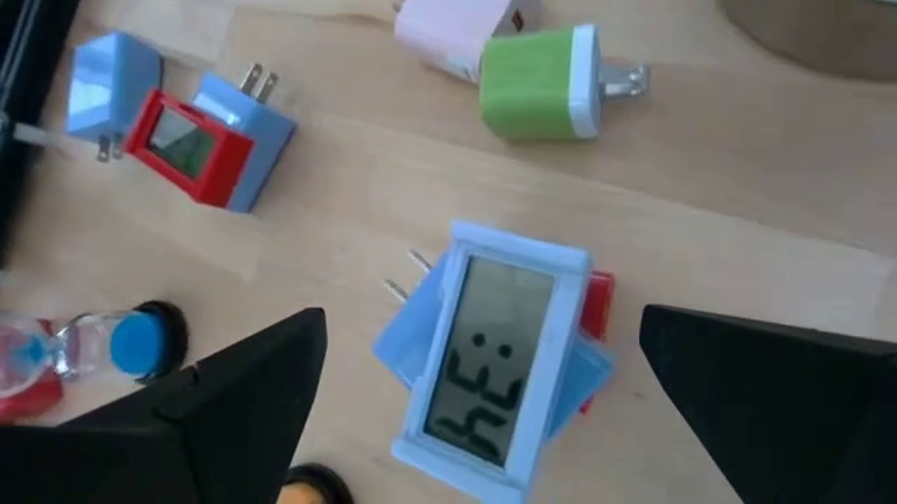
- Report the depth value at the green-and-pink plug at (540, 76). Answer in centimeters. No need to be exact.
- 15cm
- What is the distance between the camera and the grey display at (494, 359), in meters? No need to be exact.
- 0.11m
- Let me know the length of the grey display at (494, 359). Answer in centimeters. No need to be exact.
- 5cm
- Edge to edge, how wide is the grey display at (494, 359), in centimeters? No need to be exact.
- 2cm
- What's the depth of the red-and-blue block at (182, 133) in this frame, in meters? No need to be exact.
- 0.21m
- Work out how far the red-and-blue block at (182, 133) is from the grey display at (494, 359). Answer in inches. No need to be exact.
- 7in
